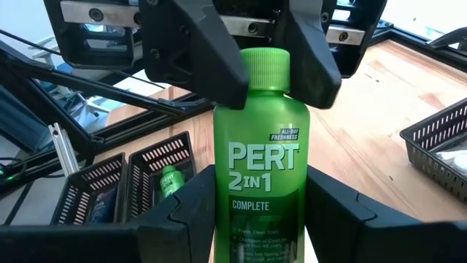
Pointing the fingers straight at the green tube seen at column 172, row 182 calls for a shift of 4.5 inches to the left and 5.8 inches down.
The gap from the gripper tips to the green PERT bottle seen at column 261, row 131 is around 1.3 inches.
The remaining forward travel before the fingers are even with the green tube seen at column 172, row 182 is 8.7 inches.
